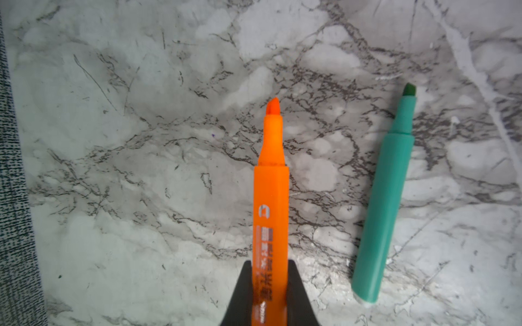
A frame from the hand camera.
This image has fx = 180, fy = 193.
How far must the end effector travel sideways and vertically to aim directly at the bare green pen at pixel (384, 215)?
right by 67 millimeters / up by 18 millimeters

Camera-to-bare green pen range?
approximately 104 millimeters

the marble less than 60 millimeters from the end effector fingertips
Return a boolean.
false

